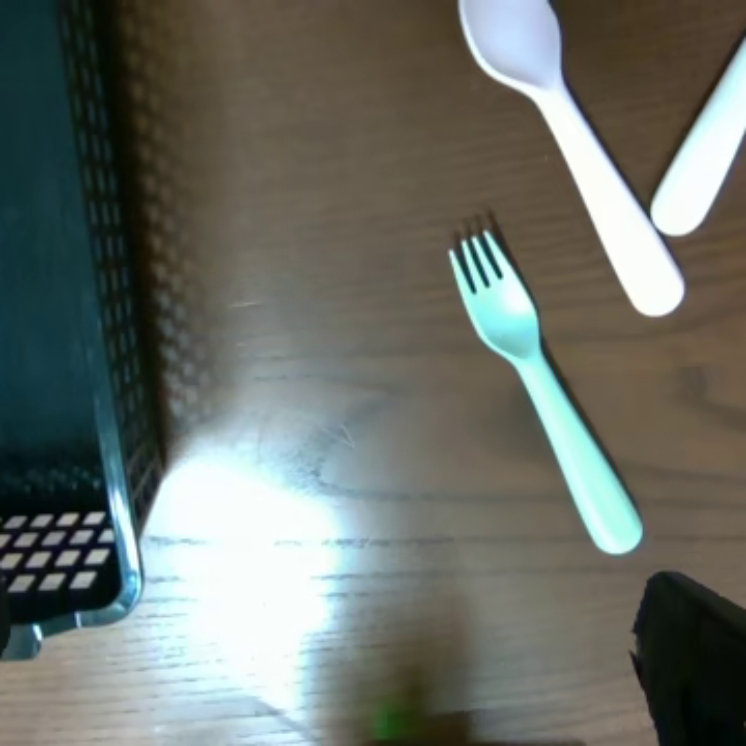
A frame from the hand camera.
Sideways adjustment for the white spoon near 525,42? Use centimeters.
Roughly 7.9 cm to the right.
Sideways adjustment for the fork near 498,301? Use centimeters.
Roughly 7.5 cm to the right.
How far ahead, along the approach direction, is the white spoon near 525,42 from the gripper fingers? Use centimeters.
That'd be 21.5 cm.
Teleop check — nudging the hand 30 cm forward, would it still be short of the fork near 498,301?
no
